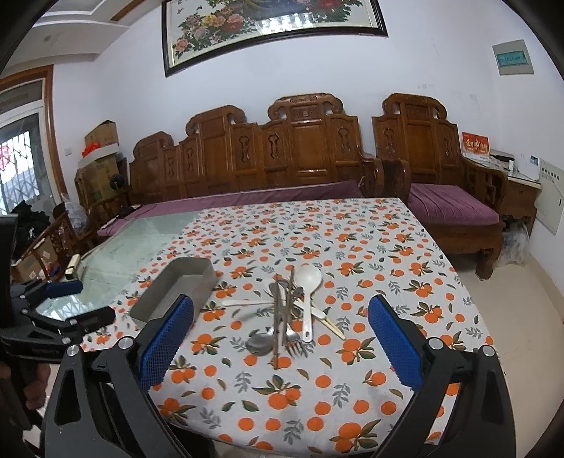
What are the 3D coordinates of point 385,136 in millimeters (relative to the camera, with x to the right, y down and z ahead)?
(716, -693, 1240)

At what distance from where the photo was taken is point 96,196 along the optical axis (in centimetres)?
148.5

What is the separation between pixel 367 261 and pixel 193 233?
23.25 inches

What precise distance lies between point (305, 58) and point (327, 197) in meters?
1.039

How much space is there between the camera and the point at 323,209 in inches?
30.20

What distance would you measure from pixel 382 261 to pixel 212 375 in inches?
16.46

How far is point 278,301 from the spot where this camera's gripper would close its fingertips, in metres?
0.290

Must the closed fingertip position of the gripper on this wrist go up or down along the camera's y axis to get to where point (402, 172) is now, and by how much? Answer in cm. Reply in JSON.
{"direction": "up", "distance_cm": 32.2}

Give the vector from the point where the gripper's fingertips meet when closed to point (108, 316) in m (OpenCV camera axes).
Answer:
(-0.156, 0.034, 0.011)

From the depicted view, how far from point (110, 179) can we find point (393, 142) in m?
2.474

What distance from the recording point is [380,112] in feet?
3.979

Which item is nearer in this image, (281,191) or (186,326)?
(186,326)

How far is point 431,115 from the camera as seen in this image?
1081 mm

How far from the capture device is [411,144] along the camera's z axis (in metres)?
1.202

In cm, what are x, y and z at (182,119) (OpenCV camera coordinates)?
(-83.1, -100.0, 150.5)

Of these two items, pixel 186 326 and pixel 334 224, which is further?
pixel 334 224

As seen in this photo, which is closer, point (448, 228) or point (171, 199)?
point (448, 228)

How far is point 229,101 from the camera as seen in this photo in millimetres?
1388

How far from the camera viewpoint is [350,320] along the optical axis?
13.36 inches

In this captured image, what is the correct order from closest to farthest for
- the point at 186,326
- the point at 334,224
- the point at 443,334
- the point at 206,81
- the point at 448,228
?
the point at 186,326 < the point at 443,334 < the point at 334,224 < the point at 448,228 < the point at 206,81

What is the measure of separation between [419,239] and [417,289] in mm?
210

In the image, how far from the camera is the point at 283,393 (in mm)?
241

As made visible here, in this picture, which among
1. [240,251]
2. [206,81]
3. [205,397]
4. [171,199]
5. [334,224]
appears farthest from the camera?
[171,199]

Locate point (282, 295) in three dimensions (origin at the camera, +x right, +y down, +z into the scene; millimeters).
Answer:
(4, 113, 420)

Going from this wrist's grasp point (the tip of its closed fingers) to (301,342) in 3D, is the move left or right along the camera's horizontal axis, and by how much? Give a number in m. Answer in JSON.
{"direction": "right", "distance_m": 0.033}

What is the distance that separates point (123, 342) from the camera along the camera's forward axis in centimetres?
6.4

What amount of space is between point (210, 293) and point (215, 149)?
1.388 metres
